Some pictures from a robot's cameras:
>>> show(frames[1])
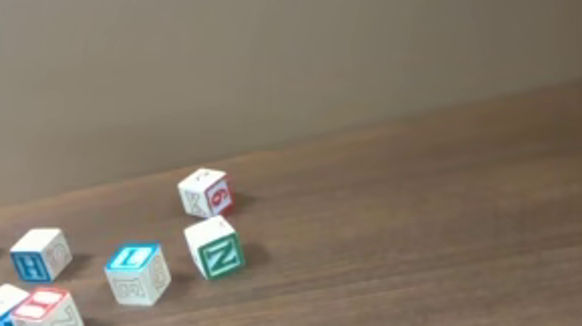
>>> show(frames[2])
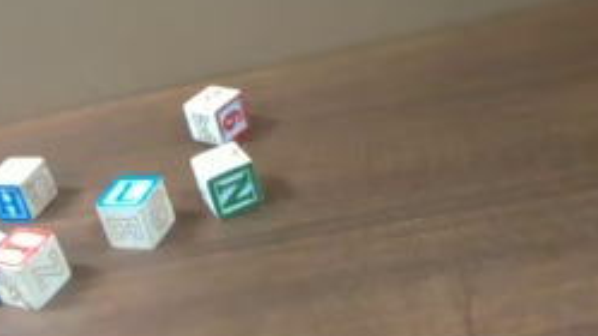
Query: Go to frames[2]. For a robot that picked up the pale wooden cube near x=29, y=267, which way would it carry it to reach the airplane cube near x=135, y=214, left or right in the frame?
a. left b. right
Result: b.
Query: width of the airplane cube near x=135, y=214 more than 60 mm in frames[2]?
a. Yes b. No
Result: b.
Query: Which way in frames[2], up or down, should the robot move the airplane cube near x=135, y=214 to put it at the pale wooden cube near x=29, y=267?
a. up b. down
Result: b.
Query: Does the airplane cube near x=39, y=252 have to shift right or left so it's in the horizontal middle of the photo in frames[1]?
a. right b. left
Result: a.
